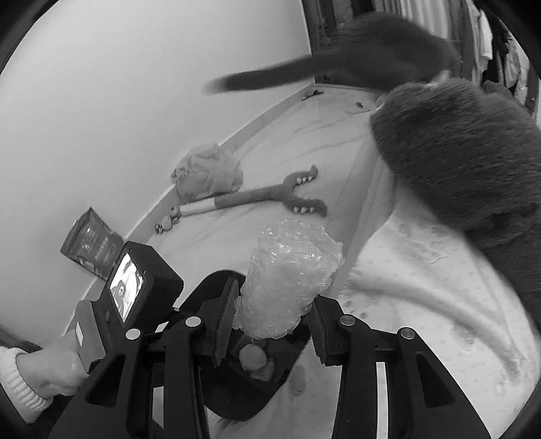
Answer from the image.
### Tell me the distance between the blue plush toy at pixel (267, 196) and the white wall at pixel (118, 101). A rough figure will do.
74 centimeters.

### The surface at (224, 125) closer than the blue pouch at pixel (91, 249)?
No.

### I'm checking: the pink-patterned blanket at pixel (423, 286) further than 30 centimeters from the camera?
No.

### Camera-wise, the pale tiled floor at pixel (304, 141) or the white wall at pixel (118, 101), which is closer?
The white wall.

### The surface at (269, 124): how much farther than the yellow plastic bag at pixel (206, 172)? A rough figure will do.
51 centimeters.

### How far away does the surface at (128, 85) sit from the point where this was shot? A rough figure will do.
53 centimeters.

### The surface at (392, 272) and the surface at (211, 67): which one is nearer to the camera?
The surface at (392, 272).

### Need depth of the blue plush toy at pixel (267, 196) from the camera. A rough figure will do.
83 centimeters.

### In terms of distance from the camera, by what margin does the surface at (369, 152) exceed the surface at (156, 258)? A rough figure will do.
78 centimeters.

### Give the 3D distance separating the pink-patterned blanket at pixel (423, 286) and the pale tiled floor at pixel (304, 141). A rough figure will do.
112 centimeters.

